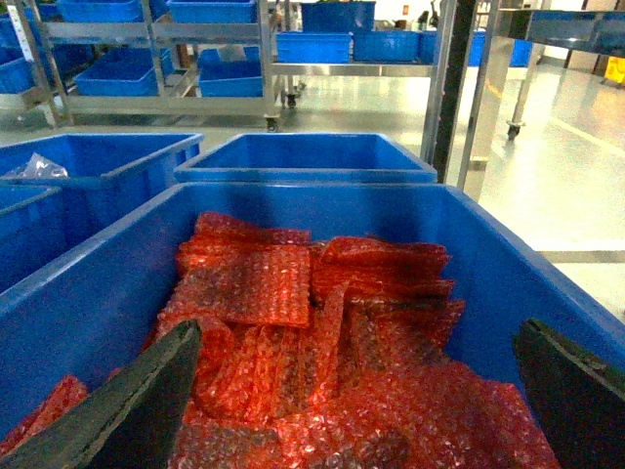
Report the depth value at the point at 62,301. I need it in cm. Return JSON.
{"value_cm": 26.0}
farther from camera: the point at 66,210 or the point at 496,55? Return JSON.
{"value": "point at 496,55"}
what is distance of the point at 364,231 to the camera
I need it in cm. Return JSON.
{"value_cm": 51.5}
Distance, the point at 364,231 to the point at 62,301 in cm? Return JSON.
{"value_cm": 34.8}
How far away does the point at 446,168 sit from the point where this was shot in cm? Return JSON.
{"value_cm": 78.5}
